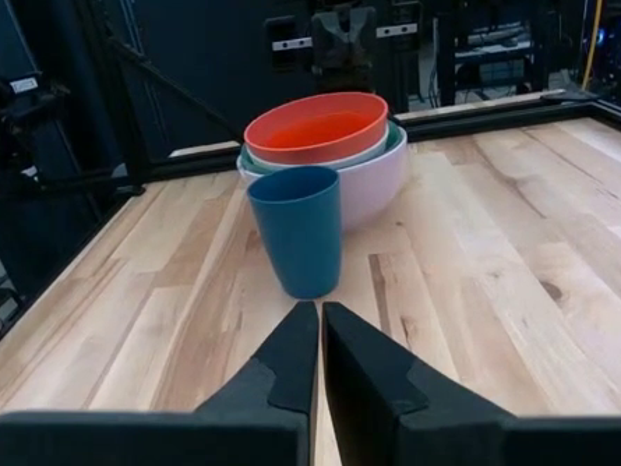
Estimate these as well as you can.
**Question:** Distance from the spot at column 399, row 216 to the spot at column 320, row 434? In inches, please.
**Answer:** 11.6 inches

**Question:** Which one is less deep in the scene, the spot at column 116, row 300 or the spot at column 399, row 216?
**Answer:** the spot at column 116, row 300

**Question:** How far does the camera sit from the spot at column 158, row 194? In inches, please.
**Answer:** 28.3 inches

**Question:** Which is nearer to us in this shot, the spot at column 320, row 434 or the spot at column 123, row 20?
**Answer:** the spot at column 320, row 434

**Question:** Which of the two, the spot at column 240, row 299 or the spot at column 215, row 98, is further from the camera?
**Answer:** the spot at column 215, row 98

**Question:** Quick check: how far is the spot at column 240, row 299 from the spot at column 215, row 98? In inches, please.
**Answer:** 49.5 inches

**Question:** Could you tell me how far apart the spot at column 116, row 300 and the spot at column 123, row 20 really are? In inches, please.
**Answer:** 52.0 inches

